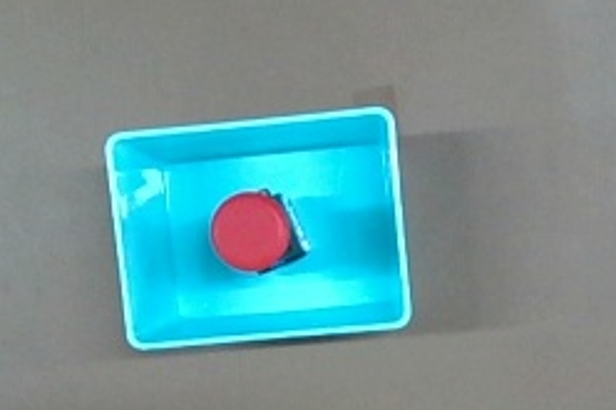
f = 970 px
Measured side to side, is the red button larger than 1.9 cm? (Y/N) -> Y.
